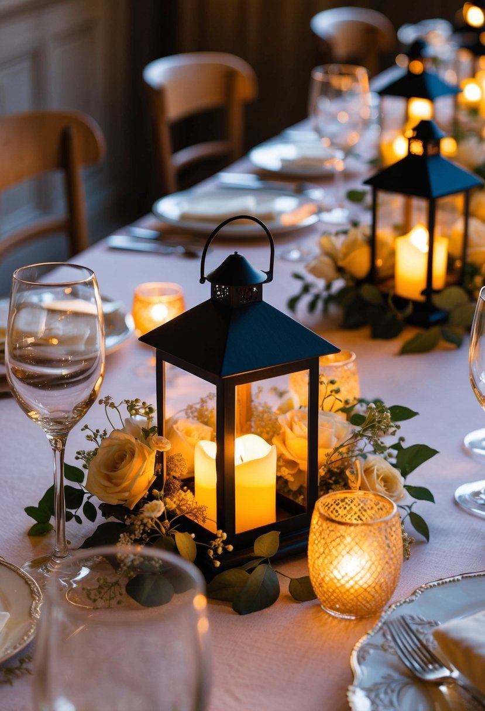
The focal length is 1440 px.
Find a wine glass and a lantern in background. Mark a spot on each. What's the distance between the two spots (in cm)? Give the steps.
Wine glass: pixel (53, 365), depth ≈ 101.2 cm
Lantern in background: pixel (237, 375), depth ≈ 99.1 cm
Offset across the image ≈ 12.9 cm
Depth offset = 101.2 - 99.1 = 2.1 cm
Distance = √(offset across the image² + depth offset²) = √(12.9² + 2.1²) = 13.1 cm
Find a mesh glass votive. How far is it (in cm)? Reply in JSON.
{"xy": [355, 552], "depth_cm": 95.6}
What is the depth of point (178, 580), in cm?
75.0
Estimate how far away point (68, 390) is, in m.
1.02
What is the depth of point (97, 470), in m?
1.02
